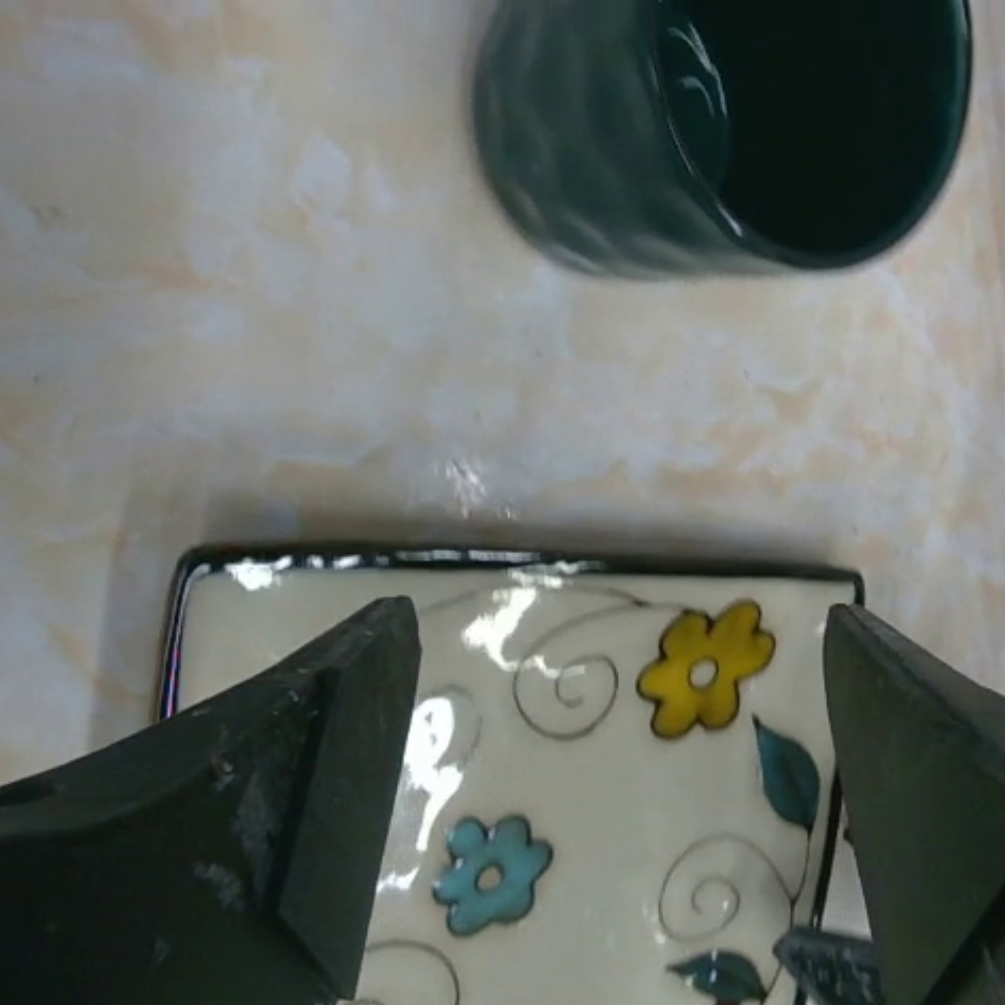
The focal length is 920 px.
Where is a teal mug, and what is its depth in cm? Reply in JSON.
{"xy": [721, 137], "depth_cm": 25.9}
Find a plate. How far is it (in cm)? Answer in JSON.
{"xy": [615, 833], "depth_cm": 28.4}
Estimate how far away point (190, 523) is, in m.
0.210
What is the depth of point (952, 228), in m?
0.331
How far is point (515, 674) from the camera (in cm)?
24.5
